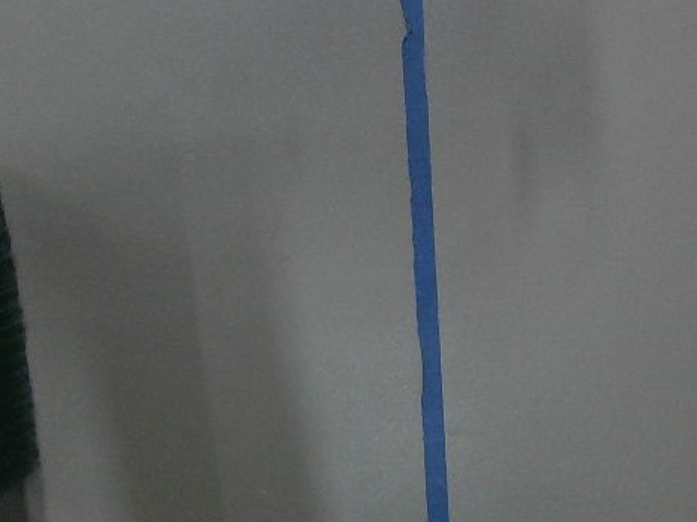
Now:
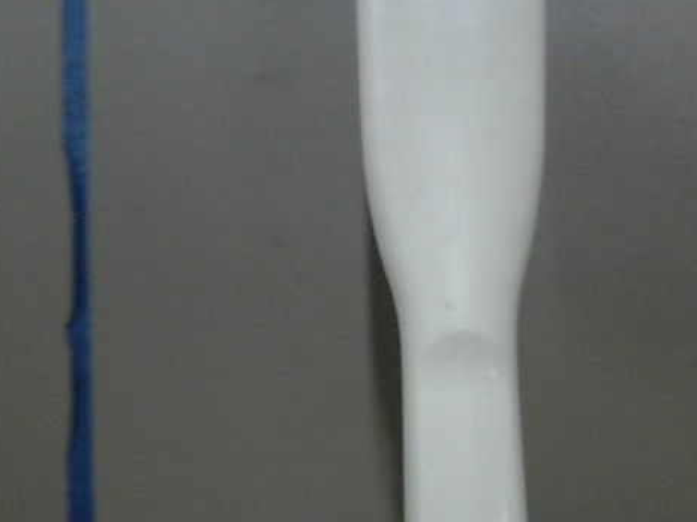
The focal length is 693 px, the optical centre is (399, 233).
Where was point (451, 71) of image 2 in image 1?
out of view
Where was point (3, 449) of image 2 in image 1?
out of view
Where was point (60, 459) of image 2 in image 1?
out of view
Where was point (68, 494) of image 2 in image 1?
out of view
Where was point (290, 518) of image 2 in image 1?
out of view
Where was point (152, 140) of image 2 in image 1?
out of view
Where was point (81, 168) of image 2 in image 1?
out of view
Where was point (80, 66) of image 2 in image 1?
out of view
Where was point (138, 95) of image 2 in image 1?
out of view
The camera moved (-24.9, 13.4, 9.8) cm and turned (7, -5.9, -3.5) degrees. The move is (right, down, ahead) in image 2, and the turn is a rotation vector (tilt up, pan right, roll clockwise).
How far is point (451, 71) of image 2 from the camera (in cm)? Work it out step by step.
In image 1: out of view, so can't triangulate
Depth by eye ≈ 14.3 cm
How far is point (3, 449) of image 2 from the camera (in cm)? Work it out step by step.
In image 1: out of view, so can't triangulate
Depth by eye ≈ 25.0 cm
